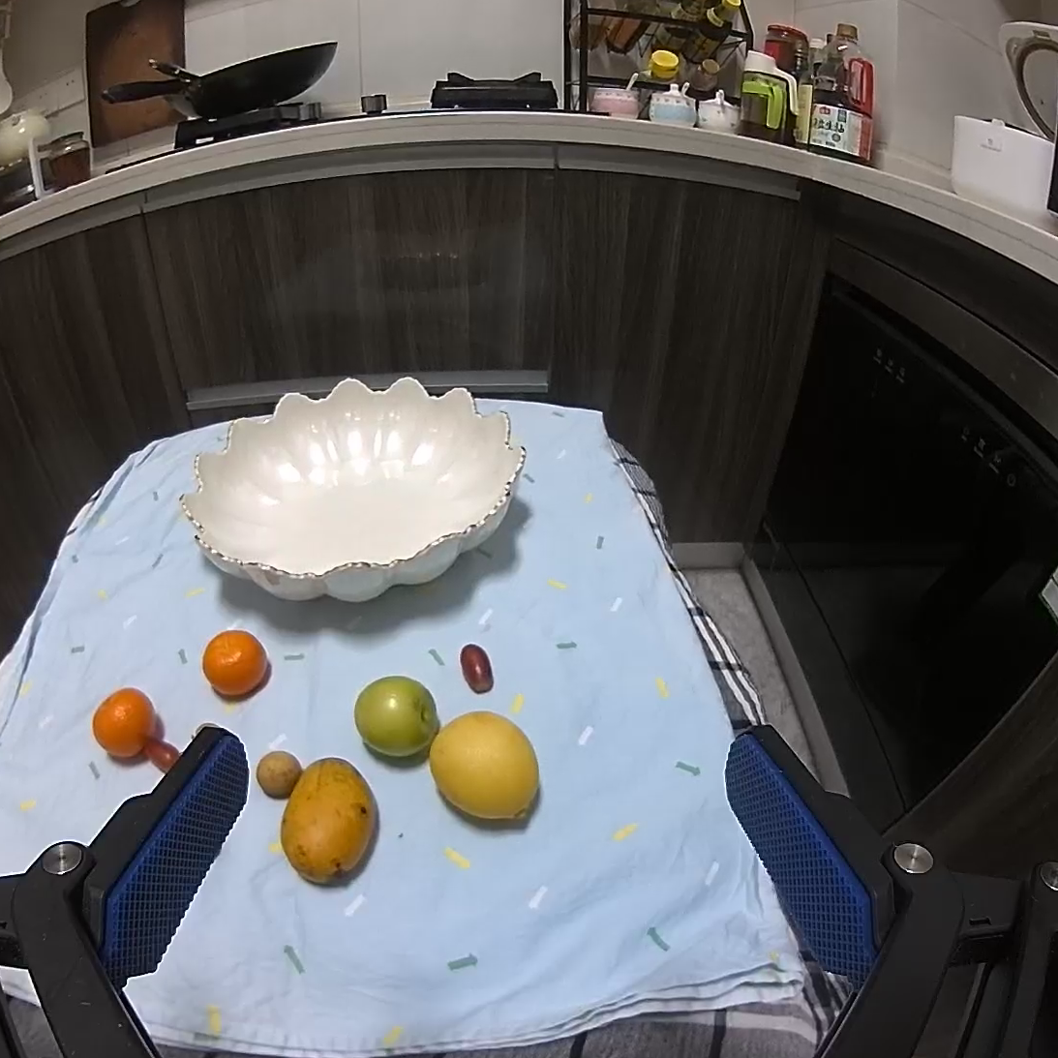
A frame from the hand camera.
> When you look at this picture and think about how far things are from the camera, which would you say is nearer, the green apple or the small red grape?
green apple
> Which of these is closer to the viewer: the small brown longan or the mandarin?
small brown longan
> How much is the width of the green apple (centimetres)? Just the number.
4.7
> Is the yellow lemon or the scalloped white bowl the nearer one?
yellow lemon
